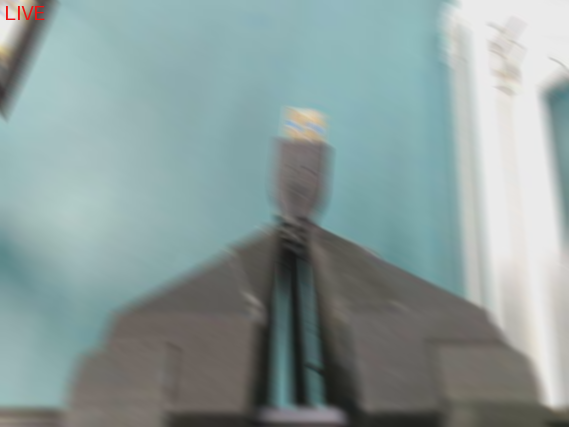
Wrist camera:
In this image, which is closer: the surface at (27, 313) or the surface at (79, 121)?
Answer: The surface at (27, 313).
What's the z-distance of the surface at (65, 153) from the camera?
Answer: 0.245 m.
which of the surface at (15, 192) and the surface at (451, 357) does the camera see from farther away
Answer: The surface at (15, 192).
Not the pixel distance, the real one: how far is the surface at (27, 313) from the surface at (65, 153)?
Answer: 0.070 m.
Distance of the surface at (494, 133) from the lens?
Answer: 0.227 m.
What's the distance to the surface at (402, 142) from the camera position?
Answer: 0.250 m.
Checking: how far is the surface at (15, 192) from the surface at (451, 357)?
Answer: 0.213 m.
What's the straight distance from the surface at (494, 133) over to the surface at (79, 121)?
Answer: 0.174 m.
